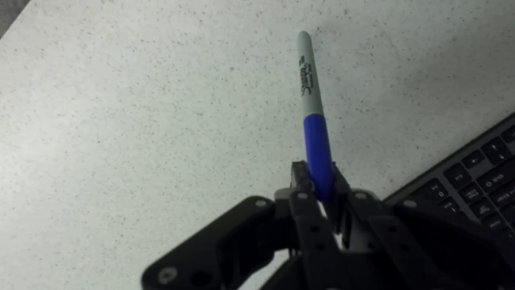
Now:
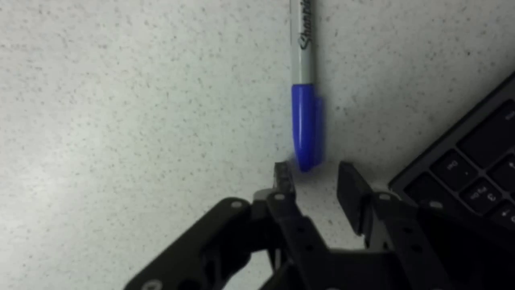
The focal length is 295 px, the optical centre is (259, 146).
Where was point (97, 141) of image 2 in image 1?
[184, 169]
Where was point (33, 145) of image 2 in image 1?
[140, 166]
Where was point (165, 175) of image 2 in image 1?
[224, 194]
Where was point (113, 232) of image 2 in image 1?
[182, 225]
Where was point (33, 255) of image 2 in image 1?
[123, 234]
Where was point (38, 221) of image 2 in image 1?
[132, 213]
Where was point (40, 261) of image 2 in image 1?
[127, 238]
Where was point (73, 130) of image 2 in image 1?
[169, 160]
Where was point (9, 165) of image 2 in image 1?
[120, 176]
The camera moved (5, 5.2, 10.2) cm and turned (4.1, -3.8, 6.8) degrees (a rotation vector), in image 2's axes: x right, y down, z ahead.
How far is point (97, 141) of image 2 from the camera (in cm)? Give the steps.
Match in image 1: (184, 169)
Lens distortion: small
Without the rotation = (184, 169) rotated by (-4.1, 3.8, -6.8) degrees = (208, 197)
Disparity in x = 208 - 97 = 111 px
Pixels from centre = 208 - 259 = -51 px
Depth = (focal length * move right - pixels from centre * move ahead) / disparity = (295 * 5 - (-51) * 10.2) / 111 = (1475 - (-520.2)) / 111 = 1995.2 / 111 = 18.0 cm
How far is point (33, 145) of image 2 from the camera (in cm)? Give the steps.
Match in image 1: (140, 166)
Lens distortion: small
Without the rotation = (140, 166) rotated by (-4.1, 3.8, -6.8) degrees = (166, 199)
Disparity in x = 166 - 33 = 133 px
Pixels from centre = 166 - 259 = -93 px
Depth = (focal length * move right - pixels from centre * move ahead) / disparity = (295 * 5 - (-93) * 10.2) / 133 = (1475 - (-948.6)) / 133 = 2423.6 / 133 = 18.2 cm
